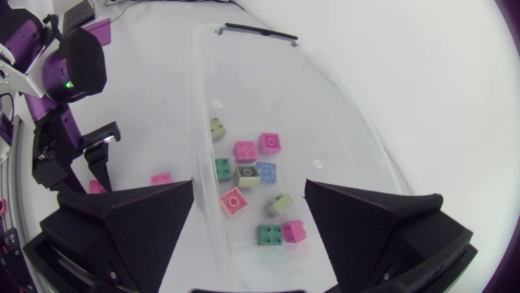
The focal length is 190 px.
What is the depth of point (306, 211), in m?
0.29
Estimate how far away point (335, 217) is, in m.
0.07
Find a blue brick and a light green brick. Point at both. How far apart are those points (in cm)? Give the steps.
Blue brick: at (266, 168), depth ≈ 29.3 cm
Light green brick: at (280, 203), depth ≈ 26.7 cm
Difference in the image plane ≈ 5.5 cm
Depth difference = 29.3 - 26.7 = 2.6 cm
Distance = √(difference in the image plane² + depth difference²) = √(5.5² + 2.6²) = 6.1 cm
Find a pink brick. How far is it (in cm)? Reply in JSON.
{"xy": [293, 232], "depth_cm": 23.4}
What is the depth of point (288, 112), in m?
0.41
